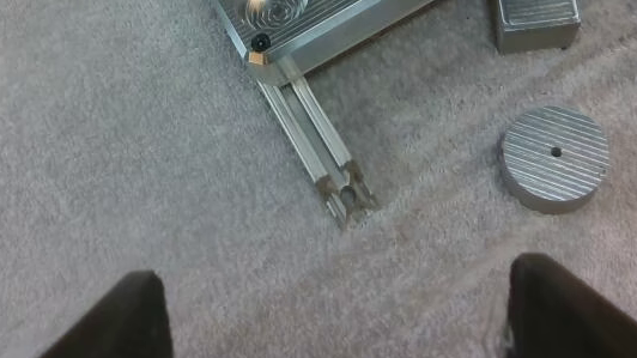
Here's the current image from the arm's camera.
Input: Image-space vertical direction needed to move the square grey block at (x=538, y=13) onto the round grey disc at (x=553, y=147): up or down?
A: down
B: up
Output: A
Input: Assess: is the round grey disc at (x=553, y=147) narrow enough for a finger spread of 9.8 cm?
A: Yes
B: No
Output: A
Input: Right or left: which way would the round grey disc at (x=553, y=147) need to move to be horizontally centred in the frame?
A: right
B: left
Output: B
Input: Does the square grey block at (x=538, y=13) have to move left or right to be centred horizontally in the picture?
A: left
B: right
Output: A
